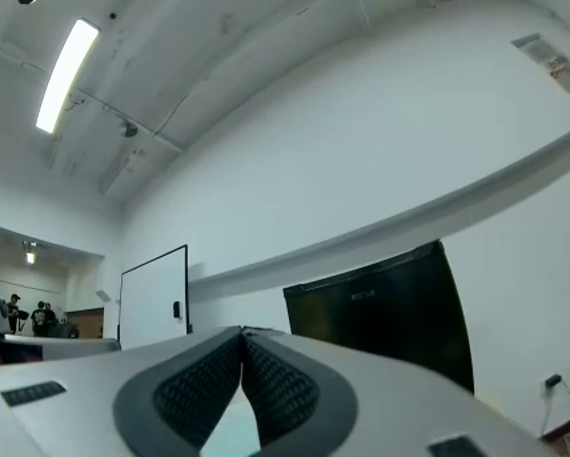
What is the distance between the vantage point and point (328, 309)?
474 millimetres

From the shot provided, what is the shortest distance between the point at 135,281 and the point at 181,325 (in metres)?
0.85

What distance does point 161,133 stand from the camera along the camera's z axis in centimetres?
177.2

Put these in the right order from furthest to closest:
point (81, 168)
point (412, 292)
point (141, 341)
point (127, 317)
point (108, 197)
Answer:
point (108, 197), point (81, 168), point (127, 317), point (141, 341), point (412, 292)

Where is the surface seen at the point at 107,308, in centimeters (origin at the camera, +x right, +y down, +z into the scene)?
(-242.5, 115.7, 201.4)

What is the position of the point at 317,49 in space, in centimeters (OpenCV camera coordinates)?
(35.7, -153.7, 145.0)

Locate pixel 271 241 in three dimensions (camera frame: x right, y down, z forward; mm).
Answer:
(-81, 79, 1186)

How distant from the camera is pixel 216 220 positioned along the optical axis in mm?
1450

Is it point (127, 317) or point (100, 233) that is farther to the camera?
point (100, 233)

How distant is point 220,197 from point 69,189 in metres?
2.56

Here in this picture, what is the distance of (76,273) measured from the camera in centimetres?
356.2

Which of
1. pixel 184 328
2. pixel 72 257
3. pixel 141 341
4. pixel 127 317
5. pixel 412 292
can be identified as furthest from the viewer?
pixel 72 257

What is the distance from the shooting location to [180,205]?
1.74 metres

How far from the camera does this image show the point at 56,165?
62.14 inches

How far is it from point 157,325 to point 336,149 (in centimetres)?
171.2

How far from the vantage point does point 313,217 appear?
1.11 m

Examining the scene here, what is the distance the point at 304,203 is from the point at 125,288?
6.182ft

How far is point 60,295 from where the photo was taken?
3808 mm

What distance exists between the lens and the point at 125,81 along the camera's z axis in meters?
1.30

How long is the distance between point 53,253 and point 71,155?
419.0 centimetres

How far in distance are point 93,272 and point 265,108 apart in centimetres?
413.1

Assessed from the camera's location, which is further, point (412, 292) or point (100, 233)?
point (100, 233)

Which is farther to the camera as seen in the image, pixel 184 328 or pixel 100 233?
pixel 100 233
